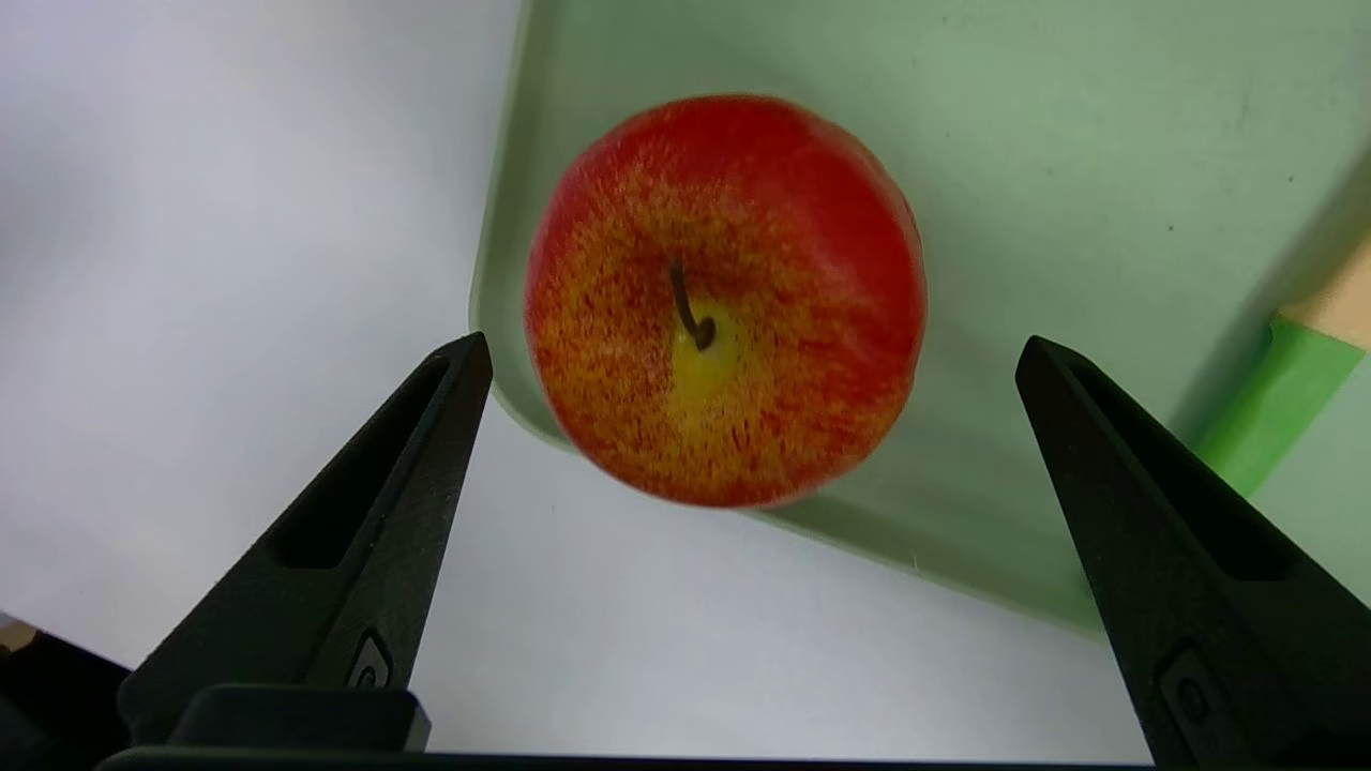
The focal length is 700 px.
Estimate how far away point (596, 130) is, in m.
0.181
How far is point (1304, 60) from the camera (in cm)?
14.4
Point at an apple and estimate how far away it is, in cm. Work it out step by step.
Location: (726, 299)
Opposite edges: (725, 95), (725, 507)
Size in pixels = 507 - 95 = 412 px
Real size: about 7.2 cm
Distance from the camera = focal length * real size / size in pixels = 700 * 7.2 / 412 = 12.2 cm
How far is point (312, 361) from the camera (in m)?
0.223
